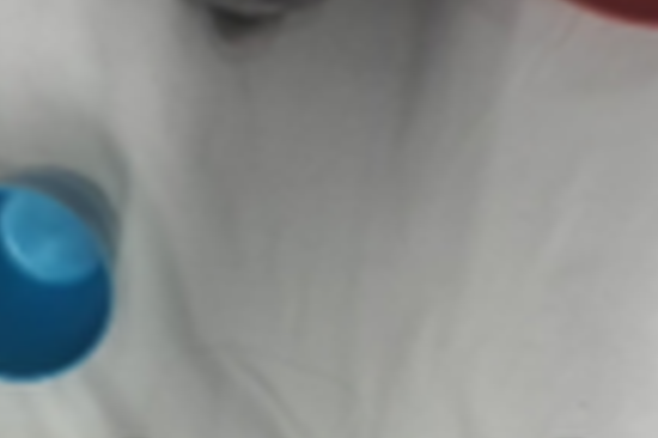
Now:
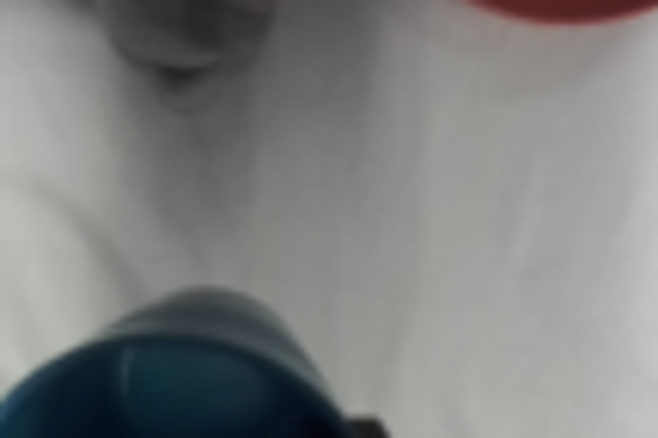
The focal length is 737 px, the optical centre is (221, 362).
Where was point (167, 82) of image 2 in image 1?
[223, 27]
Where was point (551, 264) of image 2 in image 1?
[581, 267]
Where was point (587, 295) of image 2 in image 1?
[612, 303]
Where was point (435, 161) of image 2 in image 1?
[483, 146]
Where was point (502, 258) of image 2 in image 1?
[533, 255]
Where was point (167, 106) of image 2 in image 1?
[219, 52]
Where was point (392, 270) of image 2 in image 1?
[422, 252]
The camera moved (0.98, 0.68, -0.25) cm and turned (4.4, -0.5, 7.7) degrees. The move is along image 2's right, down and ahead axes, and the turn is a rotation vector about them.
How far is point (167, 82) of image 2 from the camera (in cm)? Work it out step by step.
Match in image 1: (223, 27)
Lens distortion: small
Without the rotation = (223, 27) rotated by (-4.4, 0.5, -7.7) degrees = (189, 95)
Shift in x = 189 - 167 = 22 px
Pixels from centre = 189 - 221 = -32 px
Depth = (focal length · move right - pixels from centre · move ahead) / shift = (737 · 0.98 - (-32) · (-0.25)) / 22 = (722.26 - 8) / 22 = 714.26 / 22 = 32.5 cm
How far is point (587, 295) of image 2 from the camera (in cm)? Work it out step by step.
Match in image 1: (612, 303)
Lens distortion: small
Without the rotation = (612, 303) rotated by (-4.4, 0.5, -7.7) degrees = (610, 307)
Shift in x = 610 - 587 = 23 px
Pixels from centre = 610 - 221 = 389 px
Depth = (focal length · move right - pixels from centre · move ahead) / shift = (737 · 0.98 - 389 · (-0.25)) / 23 = (722.26 - (-97.25)) / 23 = 819.51 / 23 = 35.6 cm
